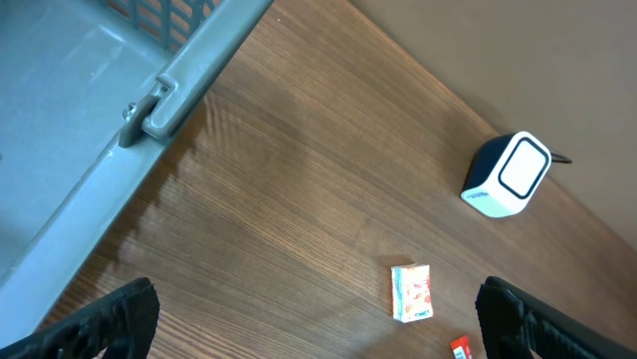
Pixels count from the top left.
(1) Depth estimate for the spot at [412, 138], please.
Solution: 51.7 cm
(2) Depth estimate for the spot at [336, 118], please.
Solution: 47.0 cm
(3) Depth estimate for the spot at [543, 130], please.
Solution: 54.8 cm
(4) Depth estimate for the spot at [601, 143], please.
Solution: 51.6 cm
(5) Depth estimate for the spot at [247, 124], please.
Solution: 41.8 cm
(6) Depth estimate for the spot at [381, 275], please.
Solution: 46.1 cm
